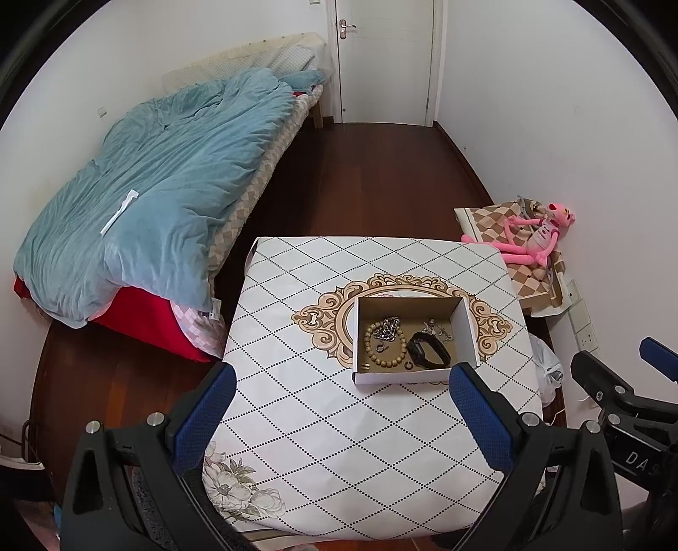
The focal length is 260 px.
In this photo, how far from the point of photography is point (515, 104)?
793mm

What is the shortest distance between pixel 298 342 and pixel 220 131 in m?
0.796

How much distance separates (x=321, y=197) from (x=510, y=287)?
3.776ft

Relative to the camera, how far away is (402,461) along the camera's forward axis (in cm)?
31.6

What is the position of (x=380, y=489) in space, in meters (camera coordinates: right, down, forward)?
(0.058, 0.292, 0.292)

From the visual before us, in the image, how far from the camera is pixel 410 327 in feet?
1.446

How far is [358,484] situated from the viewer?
299mm

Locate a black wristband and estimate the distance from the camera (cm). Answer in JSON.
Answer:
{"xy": [427, 350], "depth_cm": 41.4}

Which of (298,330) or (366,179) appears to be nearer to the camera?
(298,330)

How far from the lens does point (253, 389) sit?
388 millimetres

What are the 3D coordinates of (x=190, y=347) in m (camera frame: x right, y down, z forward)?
(-0.407, 0.161, 0.609)

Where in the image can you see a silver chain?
(387,328)

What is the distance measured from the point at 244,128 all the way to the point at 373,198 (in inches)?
32.42

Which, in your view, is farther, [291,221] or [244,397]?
[291,221]

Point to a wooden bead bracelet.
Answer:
(383, 363)

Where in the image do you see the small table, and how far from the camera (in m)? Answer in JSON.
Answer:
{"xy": [317, 424], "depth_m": 0.356}

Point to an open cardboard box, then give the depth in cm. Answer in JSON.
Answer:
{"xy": [468, 328], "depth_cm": 36.1}

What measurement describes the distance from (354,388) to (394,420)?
0.082m

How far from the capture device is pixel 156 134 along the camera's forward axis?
3.668 ft

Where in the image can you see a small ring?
[407, 365]

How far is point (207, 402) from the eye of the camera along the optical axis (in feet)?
0.267

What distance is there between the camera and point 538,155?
2.437 feet

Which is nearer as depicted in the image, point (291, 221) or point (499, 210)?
point (499, 210)
